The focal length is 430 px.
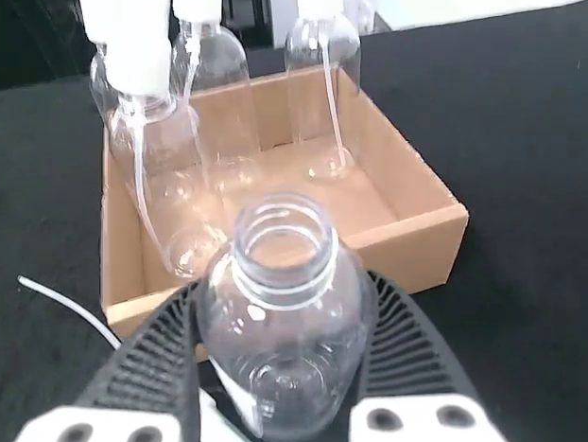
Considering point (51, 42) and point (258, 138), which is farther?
point (51, 42)

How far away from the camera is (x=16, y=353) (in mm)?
203

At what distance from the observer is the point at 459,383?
0.281 ft

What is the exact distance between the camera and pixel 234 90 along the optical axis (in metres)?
0.232

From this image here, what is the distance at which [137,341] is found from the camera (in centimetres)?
10.0

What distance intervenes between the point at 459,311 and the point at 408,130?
14.1cm

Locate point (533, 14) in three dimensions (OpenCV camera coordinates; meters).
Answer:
(0.221, -0.190, 0.395)

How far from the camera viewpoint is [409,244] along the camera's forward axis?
0.178 meters

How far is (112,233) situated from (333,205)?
0.119 meters

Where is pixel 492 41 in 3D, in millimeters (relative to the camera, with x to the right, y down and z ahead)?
(170, -154, 368)

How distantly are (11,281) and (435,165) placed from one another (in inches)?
10.01

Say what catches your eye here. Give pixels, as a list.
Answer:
- bottle (280, 314)

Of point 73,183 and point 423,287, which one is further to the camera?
point 73,183

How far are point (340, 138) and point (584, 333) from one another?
0.512ft

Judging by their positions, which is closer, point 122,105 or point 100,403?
point 100,403

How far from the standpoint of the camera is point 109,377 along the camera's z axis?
8.9 centimetres

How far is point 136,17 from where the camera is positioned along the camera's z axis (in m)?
0.146

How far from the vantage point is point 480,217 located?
242 millimetres
